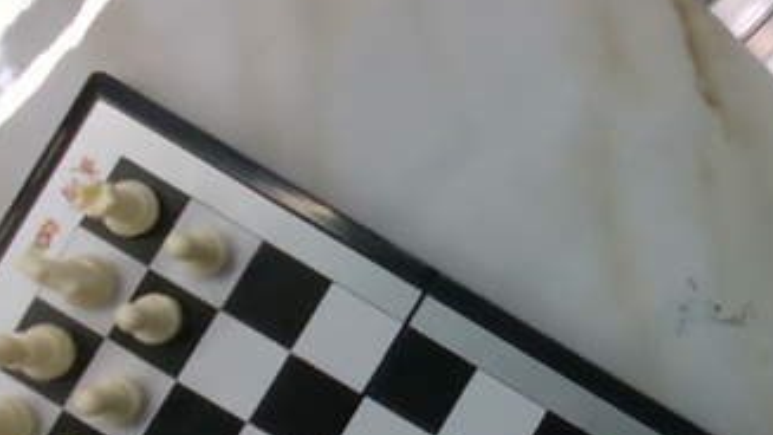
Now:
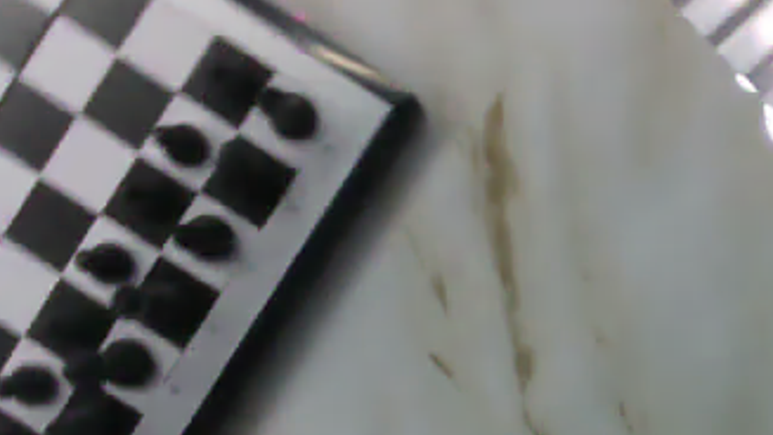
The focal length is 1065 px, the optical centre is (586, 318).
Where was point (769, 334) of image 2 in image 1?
out of view
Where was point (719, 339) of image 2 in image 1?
out of view
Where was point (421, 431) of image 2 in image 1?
out of view
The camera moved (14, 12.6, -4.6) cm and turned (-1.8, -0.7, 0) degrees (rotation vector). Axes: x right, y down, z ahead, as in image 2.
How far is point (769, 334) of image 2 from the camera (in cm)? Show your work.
Same point in image 1: out of view, so can't triangulate
Depth: about 35.0 cm
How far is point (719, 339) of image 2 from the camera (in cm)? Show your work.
Same point in image 1: out of view, so can't triangulate
Depth: about 35.1 cm
